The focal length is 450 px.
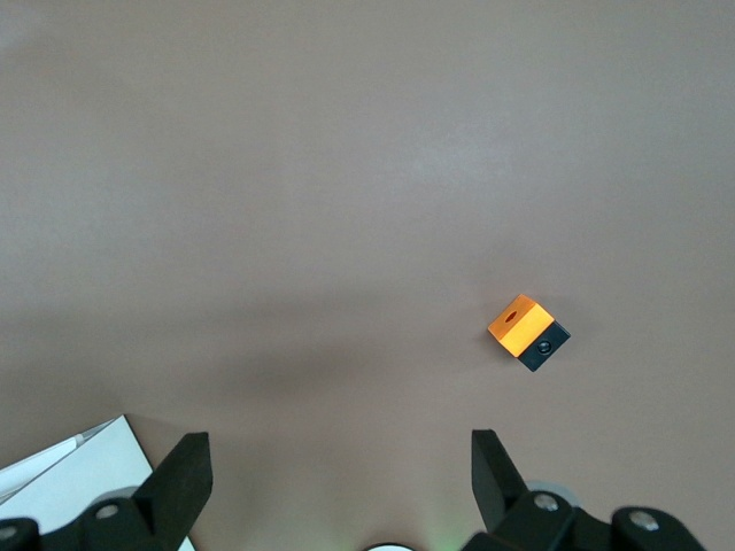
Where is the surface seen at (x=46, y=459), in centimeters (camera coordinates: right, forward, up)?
(-49.0, 66.6, -27.6)

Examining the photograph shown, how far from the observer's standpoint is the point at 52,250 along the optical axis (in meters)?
0.67

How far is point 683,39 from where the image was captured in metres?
0.59

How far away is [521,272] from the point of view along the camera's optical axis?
2.120 ft

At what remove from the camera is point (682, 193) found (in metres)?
0.62

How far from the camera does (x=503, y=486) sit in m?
0.12

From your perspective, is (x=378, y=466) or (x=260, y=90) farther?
(x=378, y=466)

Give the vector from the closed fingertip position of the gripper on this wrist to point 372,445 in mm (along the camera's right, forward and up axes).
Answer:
(15, 531, -205)

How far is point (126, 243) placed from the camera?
666 mm

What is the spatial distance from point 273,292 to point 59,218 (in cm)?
34.4

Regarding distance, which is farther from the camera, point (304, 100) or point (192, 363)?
point (192, 363)

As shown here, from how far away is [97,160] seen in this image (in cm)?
65.0

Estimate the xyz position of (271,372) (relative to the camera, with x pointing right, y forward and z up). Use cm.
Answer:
(-15.2, 68.3, -14.6)

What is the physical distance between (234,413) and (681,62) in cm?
81.7

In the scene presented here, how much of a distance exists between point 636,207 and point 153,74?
71.4cm

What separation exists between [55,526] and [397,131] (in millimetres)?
654

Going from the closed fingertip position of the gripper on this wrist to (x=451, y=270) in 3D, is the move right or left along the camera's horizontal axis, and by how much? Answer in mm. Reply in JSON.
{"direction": "right", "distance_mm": 130}

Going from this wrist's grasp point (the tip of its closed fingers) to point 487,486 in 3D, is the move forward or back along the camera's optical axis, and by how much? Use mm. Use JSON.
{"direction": "back", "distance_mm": 33}

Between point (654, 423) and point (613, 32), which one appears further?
point (654, 423)

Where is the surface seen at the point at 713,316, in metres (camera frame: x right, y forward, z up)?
(0.501, 0.642, -0.057)

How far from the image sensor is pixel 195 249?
663 mm

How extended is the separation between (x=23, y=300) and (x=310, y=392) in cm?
46.9

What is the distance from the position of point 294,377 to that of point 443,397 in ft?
0.76

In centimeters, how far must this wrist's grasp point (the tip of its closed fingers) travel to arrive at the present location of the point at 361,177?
51.5

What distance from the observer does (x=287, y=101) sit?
0.63m
